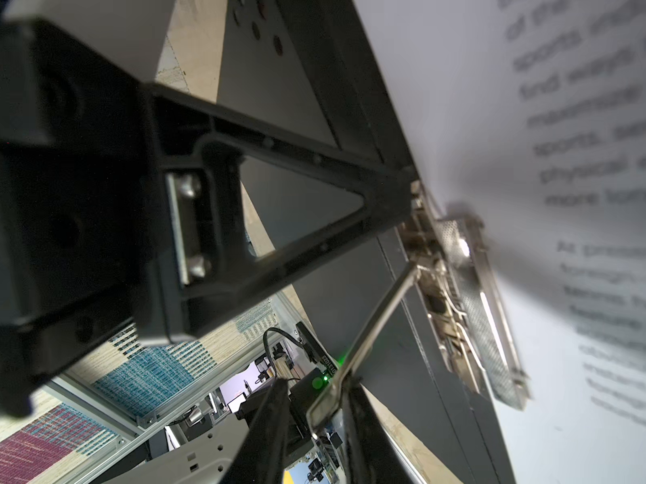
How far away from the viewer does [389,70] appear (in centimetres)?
8.6

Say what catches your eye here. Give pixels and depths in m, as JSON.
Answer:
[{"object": "metal clip", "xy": [473, 301], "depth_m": 0.102}]

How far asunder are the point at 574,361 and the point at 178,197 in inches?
4.78

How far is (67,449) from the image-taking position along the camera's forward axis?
556 mm

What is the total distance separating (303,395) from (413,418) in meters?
0.197

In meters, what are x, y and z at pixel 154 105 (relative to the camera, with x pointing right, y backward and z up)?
(-0.042, -0.066, 0.032)

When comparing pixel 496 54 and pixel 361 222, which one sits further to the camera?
pixel 361 222

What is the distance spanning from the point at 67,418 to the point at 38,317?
0.729 m

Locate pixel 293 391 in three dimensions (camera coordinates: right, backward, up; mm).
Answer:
(-42, -384, -196)

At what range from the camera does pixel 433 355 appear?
15.1 cm

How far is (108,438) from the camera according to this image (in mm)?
604

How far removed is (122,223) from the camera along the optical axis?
69mm

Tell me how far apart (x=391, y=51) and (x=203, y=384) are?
80.2cm

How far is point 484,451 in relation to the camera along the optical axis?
15.5cm

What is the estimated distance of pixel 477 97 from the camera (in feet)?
0.224

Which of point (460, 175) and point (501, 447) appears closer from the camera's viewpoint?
point (460, 175)

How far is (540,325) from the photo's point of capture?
0.086m

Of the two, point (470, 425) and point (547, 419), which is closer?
point (547, 419)
